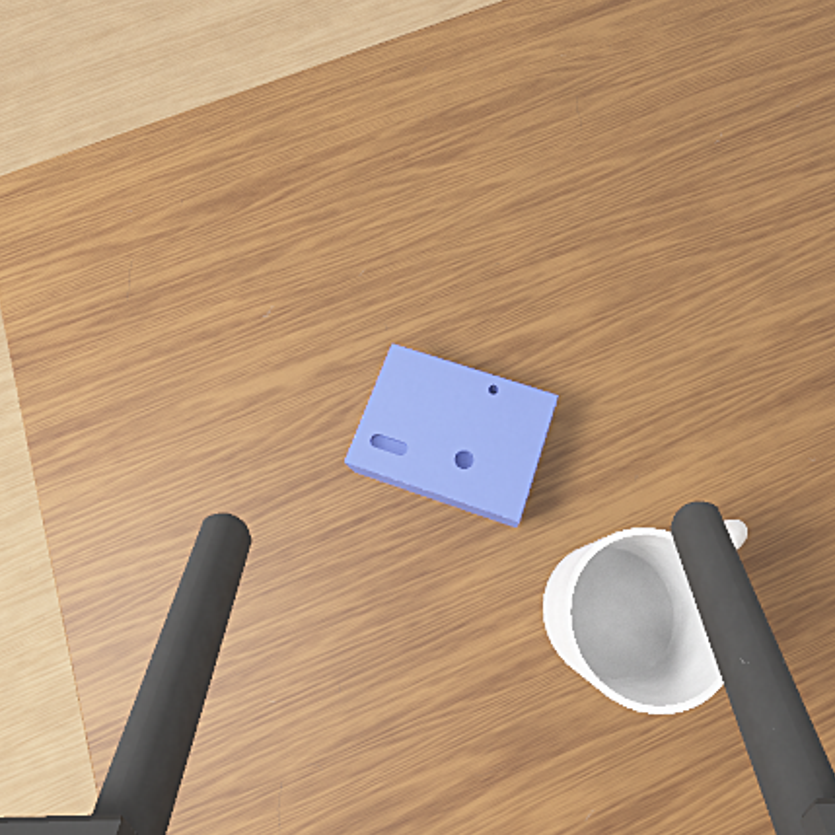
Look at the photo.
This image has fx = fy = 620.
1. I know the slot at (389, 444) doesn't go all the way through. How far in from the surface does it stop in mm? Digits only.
5
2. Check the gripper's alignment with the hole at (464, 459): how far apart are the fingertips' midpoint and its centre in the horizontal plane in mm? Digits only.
60
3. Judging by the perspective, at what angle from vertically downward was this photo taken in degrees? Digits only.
16
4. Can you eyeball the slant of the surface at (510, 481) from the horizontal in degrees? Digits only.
0
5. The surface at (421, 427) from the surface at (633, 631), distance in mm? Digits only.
171
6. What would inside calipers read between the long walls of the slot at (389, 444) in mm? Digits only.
8
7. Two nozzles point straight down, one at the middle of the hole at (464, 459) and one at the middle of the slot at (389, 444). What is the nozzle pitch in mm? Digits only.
46
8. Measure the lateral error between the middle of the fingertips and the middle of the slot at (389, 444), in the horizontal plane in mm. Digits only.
84
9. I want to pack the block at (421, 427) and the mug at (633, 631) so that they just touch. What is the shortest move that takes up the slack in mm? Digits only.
33
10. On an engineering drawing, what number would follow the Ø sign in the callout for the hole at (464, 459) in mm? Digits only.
11
